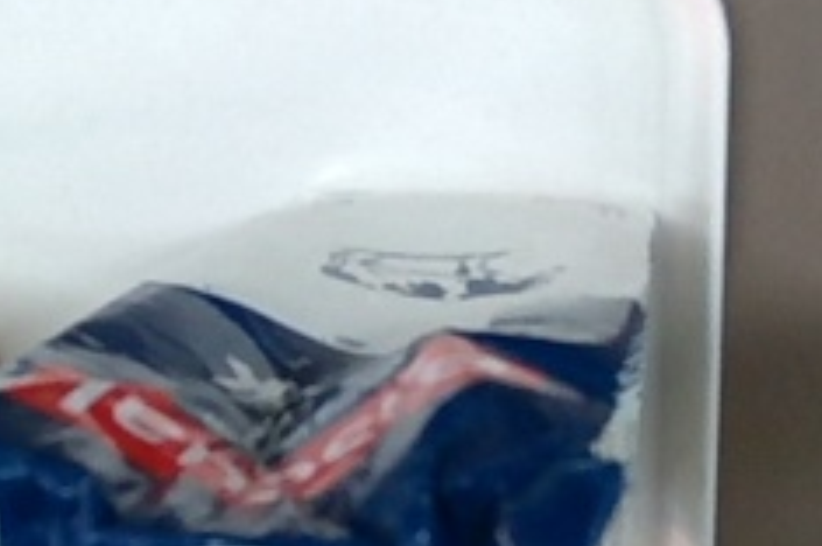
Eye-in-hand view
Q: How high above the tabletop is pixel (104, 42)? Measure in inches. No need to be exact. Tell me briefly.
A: Its height is 0 inches.
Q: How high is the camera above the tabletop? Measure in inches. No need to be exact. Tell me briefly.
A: It's 11 inches up.
